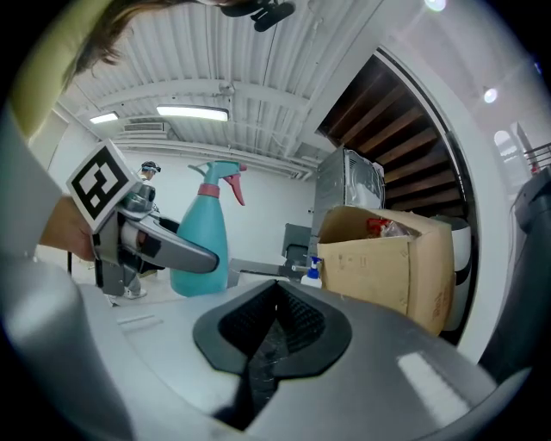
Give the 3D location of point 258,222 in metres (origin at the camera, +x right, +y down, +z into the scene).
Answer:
(-0.375, 0.099, 2.609)

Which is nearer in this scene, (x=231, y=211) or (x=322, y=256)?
(x=322, y=256)

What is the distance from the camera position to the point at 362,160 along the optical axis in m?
1.031

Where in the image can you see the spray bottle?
(206, 221)

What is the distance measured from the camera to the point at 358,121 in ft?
4.213

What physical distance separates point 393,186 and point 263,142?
2.417 m

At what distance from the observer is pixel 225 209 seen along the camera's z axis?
2489 mm

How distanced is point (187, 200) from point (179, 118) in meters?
1.623

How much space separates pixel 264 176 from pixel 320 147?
1.324m

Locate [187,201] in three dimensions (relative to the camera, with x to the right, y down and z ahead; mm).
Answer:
(-1831, -339, 2332)

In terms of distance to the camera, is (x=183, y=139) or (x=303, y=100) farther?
(x=183, y=139)

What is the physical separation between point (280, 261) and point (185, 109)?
2.358m

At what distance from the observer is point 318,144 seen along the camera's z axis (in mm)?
1864

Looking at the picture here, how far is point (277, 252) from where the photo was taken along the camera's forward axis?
260.6 cm

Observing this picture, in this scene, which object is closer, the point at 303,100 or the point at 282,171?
the point at 303,100

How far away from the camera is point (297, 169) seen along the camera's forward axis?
8.261 feet

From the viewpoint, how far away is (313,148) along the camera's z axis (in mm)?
2160

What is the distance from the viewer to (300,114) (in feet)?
5.141
